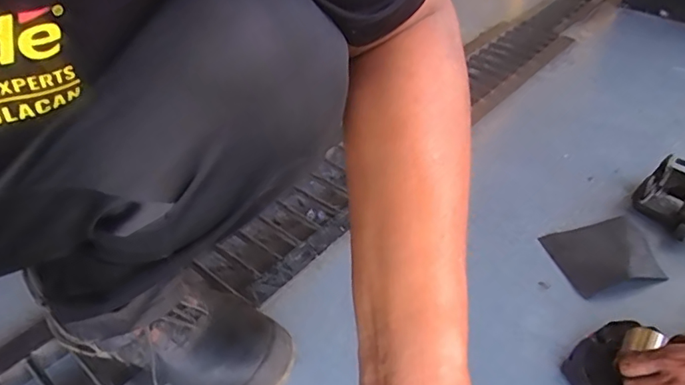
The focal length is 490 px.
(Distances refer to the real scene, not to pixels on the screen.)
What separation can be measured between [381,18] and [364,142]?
0.266ft

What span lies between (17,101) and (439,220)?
0.201 m

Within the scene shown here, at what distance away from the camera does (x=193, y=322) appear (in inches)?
20.89

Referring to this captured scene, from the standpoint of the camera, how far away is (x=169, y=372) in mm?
516

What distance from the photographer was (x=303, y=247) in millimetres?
702

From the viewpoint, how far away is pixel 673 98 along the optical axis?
1.184 metres

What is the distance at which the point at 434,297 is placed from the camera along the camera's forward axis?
23.4 centimetres

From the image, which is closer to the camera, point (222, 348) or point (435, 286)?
point (435, 286)

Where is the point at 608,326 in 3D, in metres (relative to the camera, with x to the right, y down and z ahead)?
(0.318, 0.159, 0.581)

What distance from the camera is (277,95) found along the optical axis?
244 mm

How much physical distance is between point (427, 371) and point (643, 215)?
0.668 m

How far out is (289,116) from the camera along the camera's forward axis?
0.251m

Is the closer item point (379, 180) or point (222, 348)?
point (379, 180)

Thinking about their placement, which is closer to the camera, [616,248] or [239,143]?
[239,143]

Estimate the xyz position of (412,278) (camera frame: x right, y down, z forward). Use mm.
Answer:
(35, 43, 242)

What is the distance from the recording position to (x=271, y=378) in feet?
1.679

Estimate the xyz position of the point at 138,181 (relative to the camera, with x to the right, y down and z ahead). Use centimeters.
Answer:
(-10.5, -0.6, 25.5)

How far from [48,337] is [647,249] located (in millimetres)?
802

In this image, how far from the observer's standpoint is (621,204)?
769mm

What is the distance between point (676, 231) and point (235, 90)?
0.706 meters

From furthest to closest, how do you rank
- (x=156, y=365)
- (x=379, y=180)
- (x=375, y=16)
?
1. (x=156, y=365)
2. (x=375, y=16)
3. (x=379, y=180)

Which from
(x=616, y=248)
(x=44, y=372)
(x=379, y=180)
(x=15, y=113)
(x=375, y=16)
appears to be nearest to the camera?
(x=15, y=113)

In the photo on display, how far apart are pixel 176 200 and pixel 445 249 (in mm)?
145
